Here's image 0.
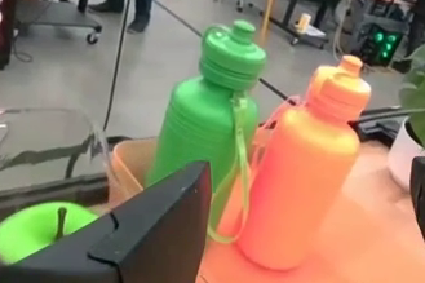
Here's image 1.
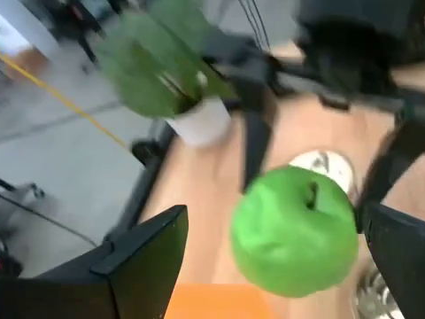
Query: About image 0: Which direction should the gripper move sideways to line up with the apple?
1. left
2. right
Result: 1. left
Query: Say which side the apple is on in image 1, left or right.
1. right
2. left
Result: 1. right
